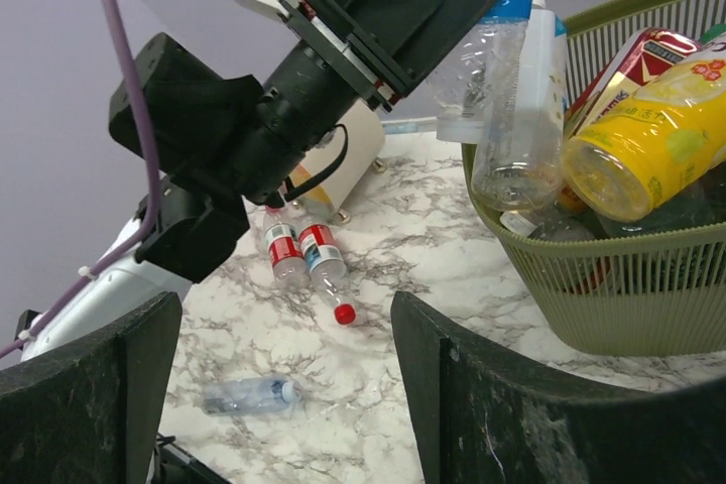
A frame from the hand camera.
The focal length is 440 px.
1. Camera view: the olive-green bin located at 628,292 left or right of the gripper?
right
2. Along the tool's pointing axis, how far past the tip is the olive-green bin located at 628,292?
107 mm
